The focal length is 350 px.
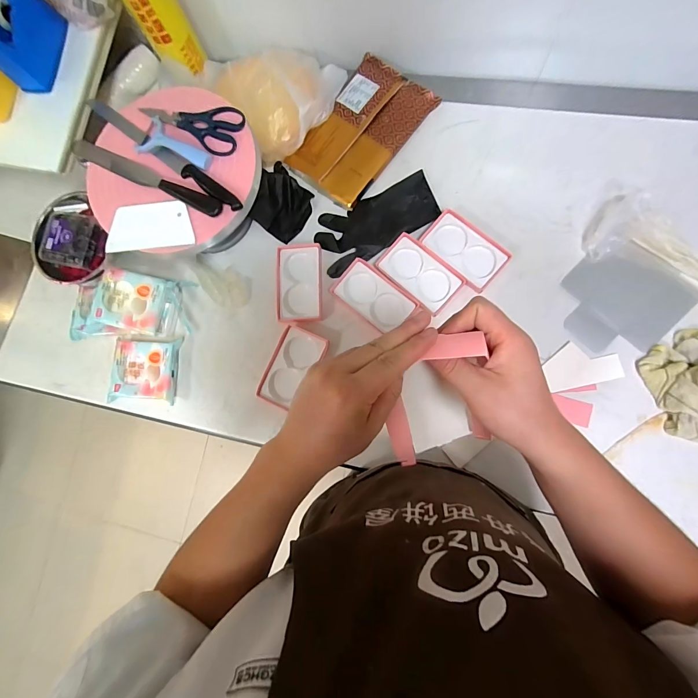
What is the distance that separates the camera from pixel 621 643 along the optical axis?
8.56 inches

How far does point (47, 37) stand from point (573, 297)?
3.306 ft

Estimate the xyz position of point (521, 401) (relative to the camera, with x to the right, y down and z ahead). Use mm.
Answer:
(132, 40, 271)

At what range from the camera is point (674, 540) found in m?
0.282

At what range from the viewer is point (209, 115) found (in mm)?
579

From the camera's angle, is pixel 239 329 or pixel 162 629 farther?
pixel 239 329

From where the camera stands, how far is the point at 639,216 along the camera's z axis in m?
0.591

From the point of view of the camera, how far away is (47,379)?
0.704m

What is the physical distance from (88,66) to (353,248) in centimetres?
57.7

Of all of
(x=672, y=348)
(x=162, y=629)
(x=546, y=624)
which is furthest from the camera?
(x=672, y=348)

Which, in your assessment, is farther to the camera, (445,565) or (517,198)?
(517,198)

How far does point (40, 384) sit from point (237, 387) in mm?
412

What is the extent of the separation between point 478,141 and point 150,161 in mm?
578

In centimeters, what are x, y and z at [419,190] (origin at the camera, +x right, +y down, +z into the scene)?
(13.3, -30.1, 67.2)

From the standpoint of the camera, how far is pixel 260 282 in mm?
679

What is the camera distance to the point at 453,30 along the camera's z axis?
71.2 cm

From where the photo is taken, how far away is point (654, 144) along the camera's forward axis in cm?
62.0

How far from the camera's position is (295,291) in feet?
2.171

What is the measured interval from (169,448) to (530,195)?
1.612 m

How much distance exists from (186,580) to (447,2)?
1.007 m

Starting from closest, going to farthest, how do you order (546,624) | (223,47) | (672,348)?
(546,624), (672,348), (223,47)

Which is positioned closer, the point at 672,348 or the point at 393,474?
the point at 393,474

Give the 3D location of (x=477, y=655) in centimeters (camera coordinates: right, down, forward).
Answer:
(7.4, 17.7, 20.5)
